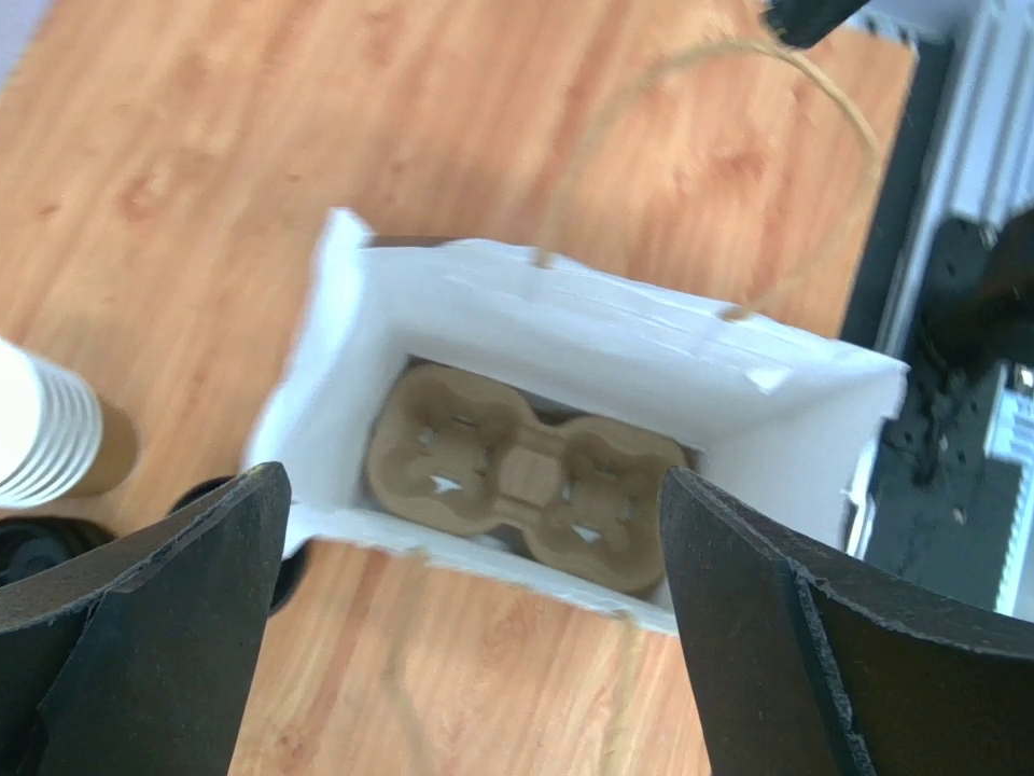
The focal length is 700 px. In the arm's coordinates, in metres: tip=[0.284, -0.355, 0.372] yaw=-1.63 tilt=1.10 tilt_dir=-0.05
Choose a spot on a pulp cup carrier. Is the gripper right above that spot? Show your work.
Pulp cup carrier: pixel (521, 469)
Going straight down, the gripper lands at: (484, 534)
Error right in the image ≈ 0.025 m
Error up in the image ≈ 0.042 m
Image right, in the arm's axes = (cos(yaw), sin(yaw)) = (cos(-1.63), sin(-1.63)) = (-0.059, -0.998)
Image up, in the arm's axes = (-sin(yaw), cos(yaw)) = (0.998, -0.059)
Move = error right * image right + error up * image up = 0.025 * (-0.059, -0.998) + 0.042 * (0.998, -0.059) = (0.040, -0.027) m
Target = tip + move = (0.284, -0.355) + (0.040, -0.027) = (0.324, -0.382) m
Length of the move = sqrt(0.040^2 + (-0.027)^2) = 0.048 m
Lined up (within 0.02 m)? 0.048 >= 0.02, so no
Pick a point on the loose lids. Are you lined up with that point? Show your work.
Loose lids: pixel (19, 553)
Going straight down, the gripper lands at: (484, 534)
Error right in the image ≈ -0.300 m
Error up in the image ≈ -0.018 m
Image right, in the arm's axes = (cos(yaw), sin(yaw)) = (cos(-1.63), sin(-1.63)) = (-0.059, -0.998)
Image up, in the arm's axes = (-sin(yaw), cos(yaw)) = (0.998, -0.059)
Move = error right * image right + error up * image up = -0.300 * (-0.059, -0.998) + (-0.018) * (0.998, -0.059) = (0.000, 0.300) m
Target = tip + move = (0.284, -0.355) + (0.000, 0.300) = (0.284, -0.055) m
Length of the move = sqrt(0.000^2 + 0.300^2) = 0.300 m
Lined up (within 0.02 m)? 0.300 >= 0.02, so no
